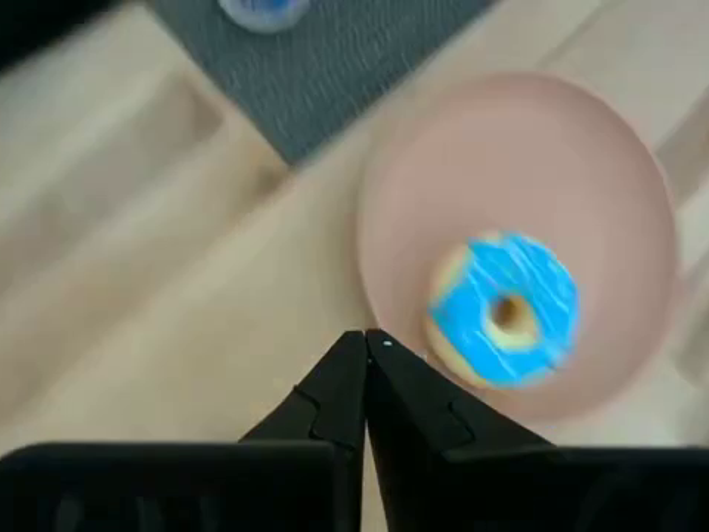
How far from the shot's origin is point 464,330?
24.4 cm

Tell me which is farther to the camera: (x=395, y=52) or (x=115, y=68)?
(x=395, y=52)

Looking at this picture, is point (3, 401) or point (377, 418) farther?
point (3, 401)

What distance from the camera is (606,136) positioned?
29.4 centimetres

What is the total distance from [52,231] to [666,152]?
0.38 m

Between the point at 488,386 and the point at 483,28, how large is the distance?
21.2 centimetres

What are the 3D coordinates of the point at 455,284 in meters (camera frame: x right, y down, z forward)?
(0.051, 0.010, 0.248)

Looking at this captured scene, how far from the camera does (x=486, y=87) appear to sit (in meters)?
0.27

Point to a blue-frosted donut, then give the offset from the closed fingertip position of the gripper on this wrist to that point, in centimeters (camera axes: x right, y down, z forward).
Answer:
(502, 308), offset (7.4, 0.2, 14.5)

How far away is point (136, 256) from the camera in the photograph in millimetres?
232

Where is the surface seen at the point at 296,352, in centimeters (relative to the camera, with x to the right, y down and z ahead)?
(-3.1, 4.6, 25.2)

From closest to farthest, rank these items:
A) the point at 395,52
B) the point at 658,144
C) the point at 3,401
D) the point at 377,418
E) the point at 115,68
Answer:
the point at 377,418
the point at 3,401
the point at 115,68
the point at 395,52
the point at 658,144

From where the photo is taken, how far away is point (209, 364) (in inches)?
9.39

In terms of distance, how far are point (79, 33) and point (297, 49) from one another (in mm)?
111

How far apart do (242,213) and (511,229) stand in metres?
0.15

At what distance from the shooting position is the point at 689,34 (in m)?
0.34

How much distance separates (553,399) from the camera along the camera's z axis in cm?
27.2

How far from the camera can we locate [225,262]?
0.24 m
